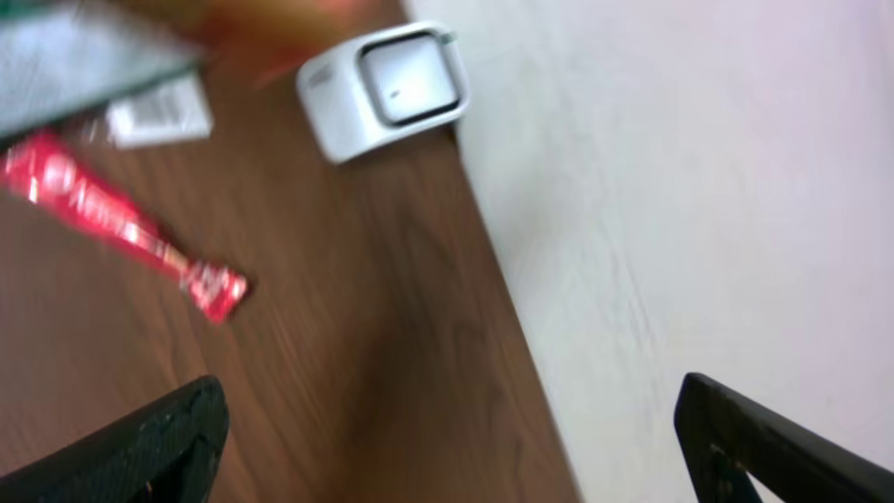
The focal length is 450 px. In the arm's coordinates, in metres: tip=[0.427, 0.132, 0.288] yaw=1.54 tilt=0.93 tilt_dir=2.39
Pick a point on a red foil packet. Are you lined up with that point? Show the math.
Red foil packet: at (45, 175)
Where the gripper would land if lowered straight down: (161, 367)
Offset right in the image ~ -0.080 m
Offset up in the image ~ 0.115 m
Image right, in the arm's axes = (cos(yaw), sin(yaw)) = (cos(1.54), sin(1.54)) = (0.031, 1.000)
Image up, in the arm's axes = (-sin(yaw), cos(yaw)) = (-1.000, 0.031)
Move = offset right * image right + offset up * image up = -0.080 * (0.031, 1.000) + 0.115 * (-1.000, 0.031) = (-0.117, -0.076) m
New position = tip + move = (0.427, 0.132) + (-0.117, -0.076) = (0.310, 0.056) m
Length of the move = sqrt((-0.117)**2 + (-0.076)**2) = 0.140 m
Lined up (within 0.02 m)? 0.140 >= 0.02, so no
